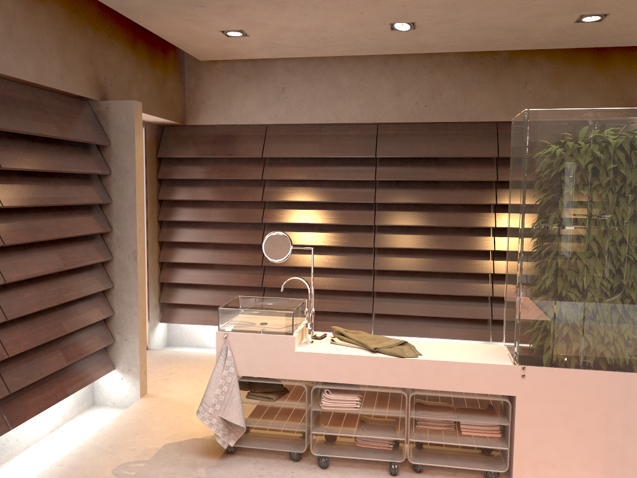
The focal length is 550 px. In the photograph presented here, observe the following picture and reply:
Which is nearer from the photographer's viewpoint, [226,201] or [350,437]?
[350,437]

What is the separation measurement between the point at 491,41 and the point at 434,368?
2.48 m

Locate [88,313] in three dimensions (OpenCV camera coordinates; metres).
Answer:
(-1.46, 0.47, 3.49)

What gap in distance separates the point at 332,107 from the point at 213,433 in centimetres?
280

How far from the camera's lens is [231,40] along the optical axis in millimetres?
3996

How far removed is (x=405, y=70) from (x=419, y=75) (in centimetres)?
12

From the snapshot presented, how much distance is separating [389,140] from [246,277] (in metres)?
1.73

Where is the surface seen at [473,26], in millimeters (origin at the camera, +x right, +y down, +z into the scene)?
(1009, -1382, 3588)

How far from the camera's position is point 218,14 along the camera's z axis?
3.38m

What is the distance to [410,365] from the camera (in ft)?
8.94

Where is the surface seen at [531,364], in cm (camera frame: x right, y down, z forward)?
(101, 59, 262)

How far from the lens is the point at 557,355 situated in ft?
8.51

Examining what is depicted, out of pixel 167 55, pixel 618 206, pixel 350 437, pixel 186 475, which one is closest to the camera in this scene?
pixel 618 206

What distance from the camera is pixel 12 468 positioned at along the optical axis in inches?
116

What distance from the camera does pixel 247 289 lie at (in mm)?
4989

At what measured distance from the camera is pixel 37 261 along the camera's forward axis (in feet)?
9.91

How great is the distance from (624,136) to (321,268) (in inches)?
112

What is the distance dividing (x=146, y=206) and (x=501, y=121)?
121 inches

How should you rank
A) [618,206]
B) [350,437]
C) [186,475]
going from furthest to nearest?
[350,437]
[186,475]
[618,206]

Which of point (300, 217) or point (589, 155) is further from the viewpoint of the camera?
point (300, 217)

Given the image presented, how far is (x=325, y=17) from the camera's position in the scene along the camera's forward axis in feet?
11.3

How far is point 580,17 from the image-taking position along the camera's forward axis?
3.38m

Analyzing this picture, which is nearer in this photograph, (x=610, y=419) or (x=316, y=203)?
(x=610, y=419)
